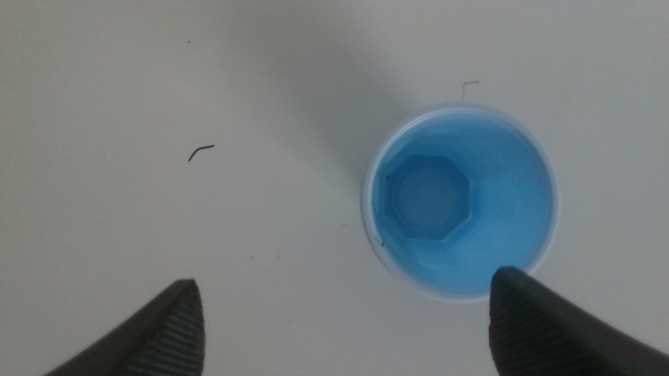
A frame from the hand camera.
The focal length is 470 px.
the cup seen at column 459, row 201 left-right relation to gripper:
right
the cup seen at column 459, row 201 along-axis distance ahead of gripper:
13 centimetres
